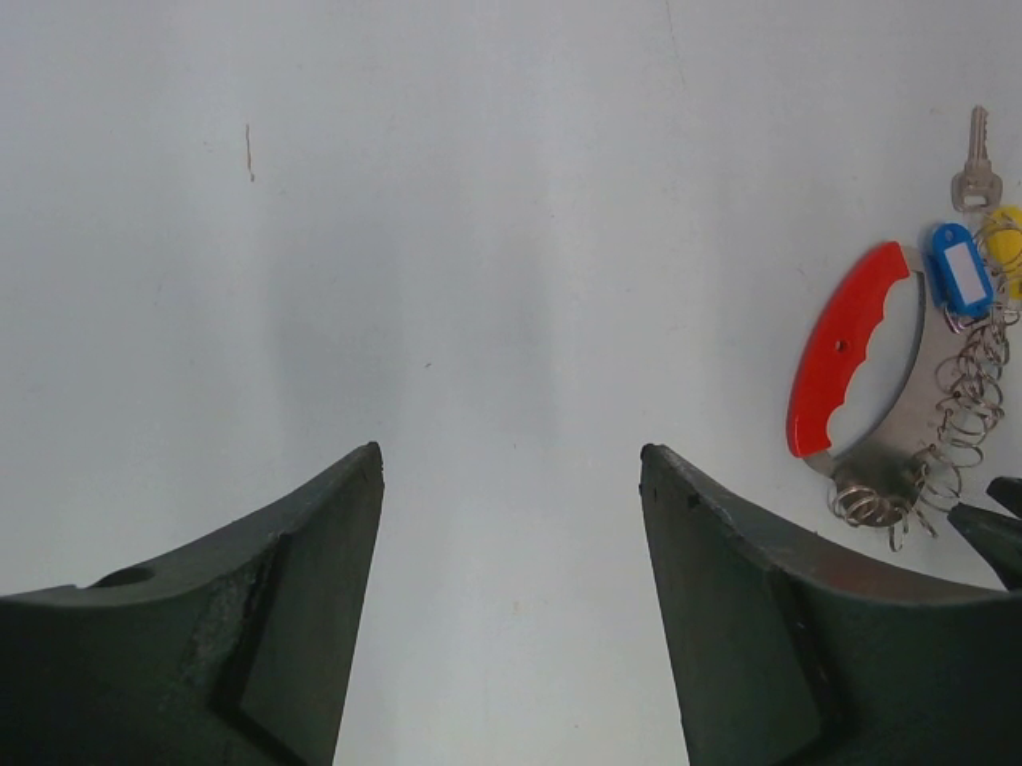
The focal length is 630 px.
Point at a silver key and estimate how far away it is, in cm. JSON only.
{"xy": [978, 187], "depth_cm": 31.5}
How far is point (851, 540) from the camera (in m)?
0.32
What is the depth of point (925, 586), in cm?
7.3
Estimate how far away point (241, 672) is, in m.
0.08
